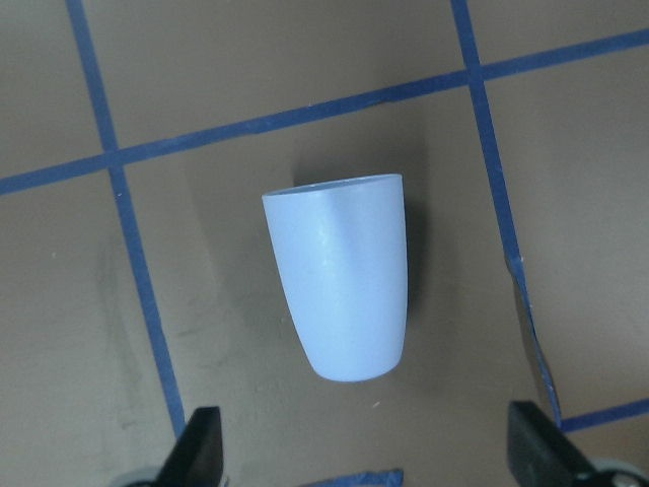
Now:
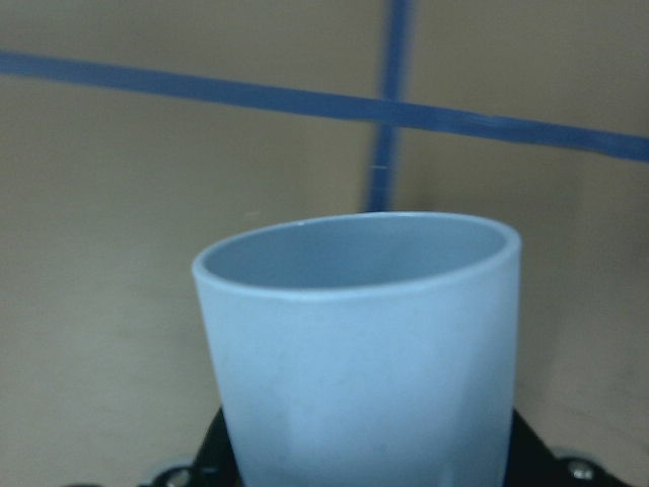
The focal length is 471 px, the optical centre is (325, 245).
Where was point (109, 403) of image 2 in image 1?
[34, 399]
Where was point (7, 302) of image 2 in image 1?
out of view
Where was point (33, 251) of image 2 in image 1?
out of view
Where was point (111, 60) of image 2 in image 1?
out of view
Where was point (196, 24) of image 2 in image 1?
out of view
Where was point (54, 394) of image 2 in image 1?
out of view
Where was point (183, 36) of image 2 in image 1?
out of view
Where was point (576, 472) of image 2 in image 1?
on the gripper
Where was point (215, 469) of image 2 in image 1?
on the gripper
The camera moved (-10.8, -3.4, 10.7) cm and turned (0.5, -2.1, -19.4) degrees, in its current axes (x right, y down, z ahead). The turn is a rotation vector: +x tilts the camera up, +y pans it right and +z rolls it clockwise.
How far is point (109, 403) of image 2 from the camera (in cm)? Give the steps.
Match in image 1: (34, 399)
Lens distortion: small
Corrected for the turn = (34, 399) rotated by (-0.5, 2.1, 19.4) degrees = (22, 299)
Disparity in y = 299 − 403 = -104 px
Pixels from centre = 299 − 245 = 54 px
Depth = (focal length × move down − pixels from centre × move ahead) / disparity = (471 × (-3.4) − 54 × 10.7) / (-104) = (-1601.4 − 577.8) / (-104) = -2179.2 / (-104) = 21.0 cm
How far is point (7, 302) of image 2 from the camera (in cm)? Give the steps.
Match in image 1: out of view, so can't triangulate
Estimated depth ≈ 20.9 cm
